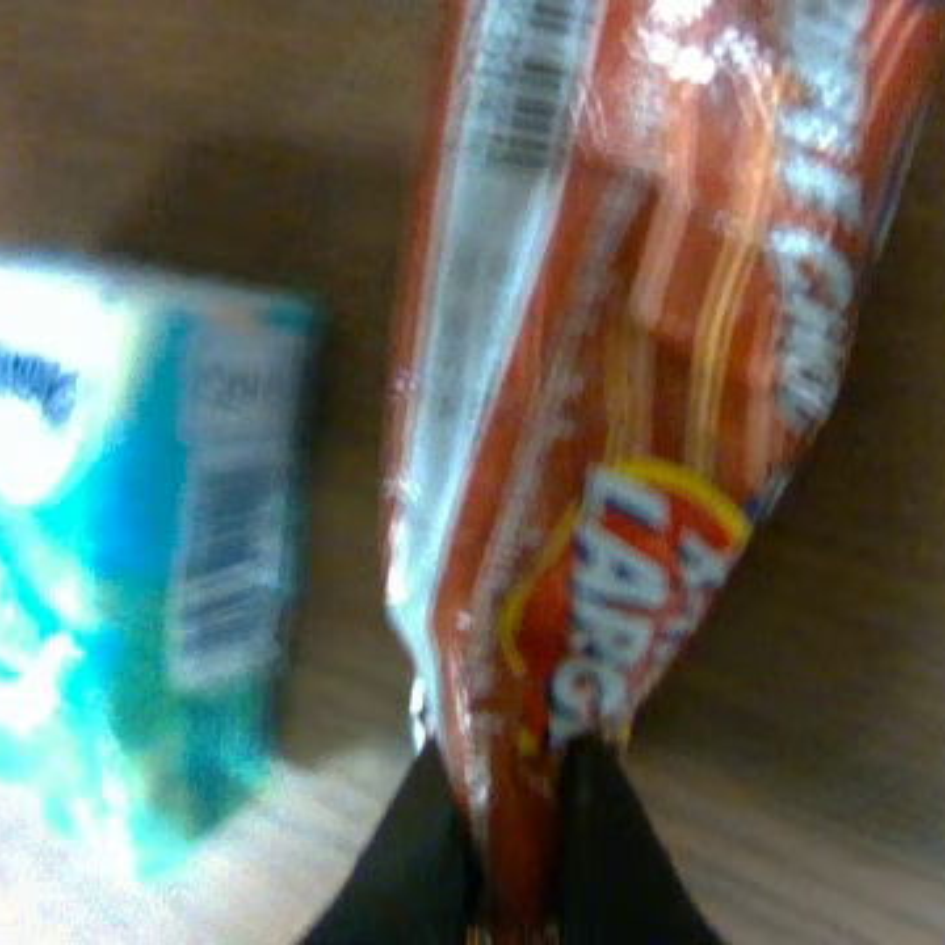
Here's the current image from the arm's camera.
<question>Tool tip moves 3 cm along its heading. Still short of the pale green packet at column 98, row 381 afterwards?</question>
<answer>no</answer>
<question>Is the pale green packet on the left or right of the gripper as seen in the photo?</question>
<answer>left</answer>
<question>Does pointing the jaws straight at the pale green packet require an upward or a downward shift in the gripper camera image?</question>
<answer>up</answer>
